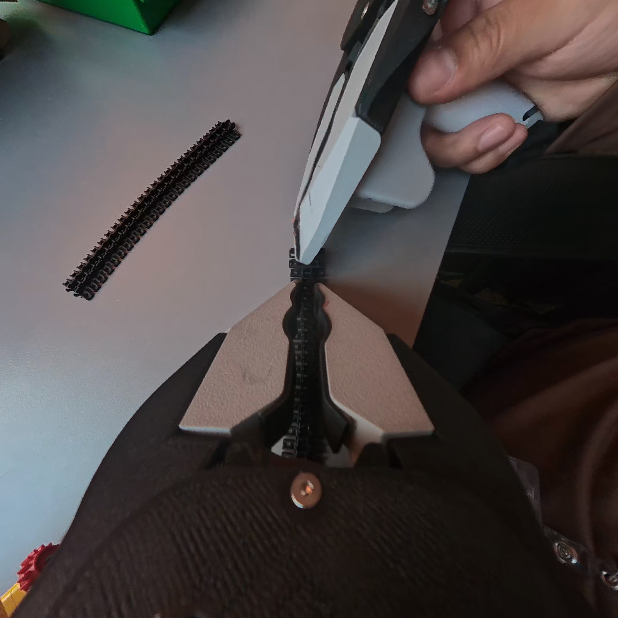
Pixel column 92, row 129 is at a depth of 20 cm.
Taking depth into account, pixel column 617, row 599 and pixel column 198, row 108 are 38 cm apart.
Seen from the camera, pixel column 198, row 108 lies at a depth of 20 cm.
Depth-wise, of pixel column 617, row 599 and pixel column 21, row 344, the nearer is pixel column 617, row 599.
The estimated depth of pixel column 249, row 245 from the camera is 17 cm.
Pixel column 335, row 356 has a depth from the camera of 9 cm.
The distance between the camera and pixel column 567, row 464 comes out to 15 cm.
The distance separating pixel column 567, row 464 and pixel column 335, row 356 is roughly 17 cm.
